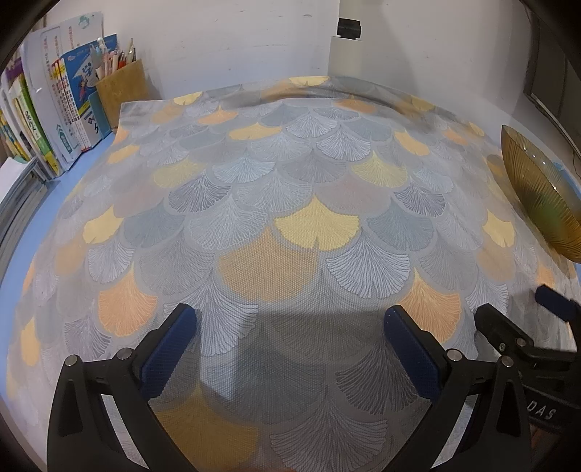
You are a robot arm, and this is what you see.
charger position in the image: no charger in this image
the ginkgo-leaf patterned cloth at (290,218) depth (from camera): 150 mm
